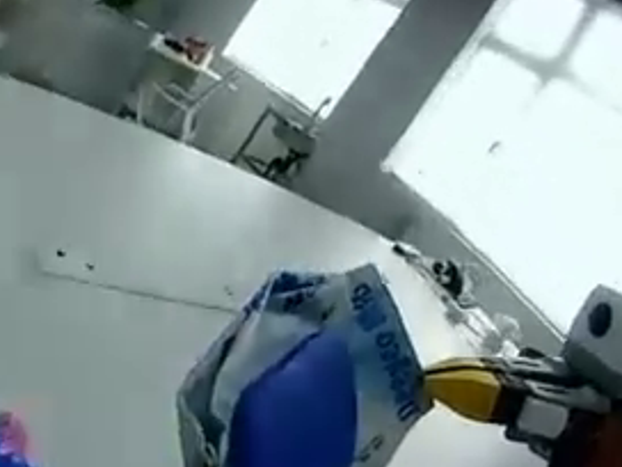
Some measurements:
Q1. Which of the two, the spot at (x=412, y=181) or the spot at (x=264, y=67), is further from the camera? Reply in plain English.
A1. The spot at (x=264, y=67) is deeper.

Q2. Please report the distance between the lens and the spot at (x=387, y=149). Reply in plain English.
A2. It's about 3.06 meters away.

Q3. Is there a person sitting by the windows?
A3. No, nobody is there.

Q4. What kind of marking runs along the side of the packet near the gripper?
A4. Blue printed lettering

Q5. Does the camera see the white-and-blue plastic packet at (x=302, y=399) at a greater distance than the spot at (x=394, y=216)? Reply YES or NO.
A5. NO.

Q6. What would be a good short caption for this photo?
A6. Robot gripper holding a packet in a bright room

